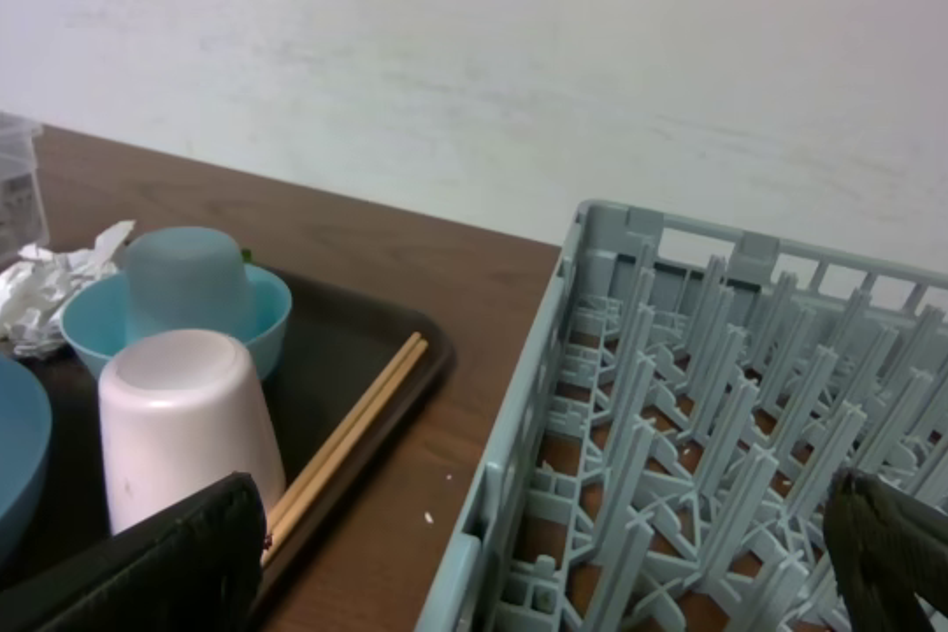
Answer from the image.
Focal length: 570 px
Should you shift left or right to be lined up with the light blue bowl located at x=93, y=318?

The light blue bowl located at x=93, y=318? left.

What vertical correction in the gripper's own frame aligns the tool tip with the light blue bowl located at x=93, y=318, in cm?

In the gripper's own frame, the vertical correction needed to align with the light blue bowl located at x=93, y=318 is 6.3 cm down.

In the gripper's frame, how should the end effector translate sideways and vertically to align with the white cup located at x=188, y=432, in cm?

In the gripper's frame, pointing the fingers straight at the white cup located at x=188, y=432 calls for a shift of 13.3 cm left and 6.2 cm down.

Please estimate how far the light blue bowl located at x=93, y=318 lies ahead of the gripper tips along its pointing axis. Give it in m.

0.213 m forward.

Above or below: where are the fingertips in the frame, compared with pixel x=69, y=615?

The fingertips appear above pixel x=69, y=615 in the frame.

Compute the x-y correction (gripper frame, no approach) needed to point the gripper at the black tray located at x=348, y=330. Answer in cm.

Aligning the claw with the black tray located at x=348, y=330 in the gripper frame takes 13.6 cm left and 11.3 cm down.

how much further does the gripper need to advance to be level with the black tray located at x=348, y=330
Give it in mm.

301 mm or so.

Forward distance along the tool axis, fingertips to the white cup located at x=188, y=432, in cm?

About 10.7 cm, forward only.

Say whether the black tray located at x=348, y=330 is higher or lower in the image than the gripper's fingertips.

The black tray located at x=348, y=330 is higher in the image.

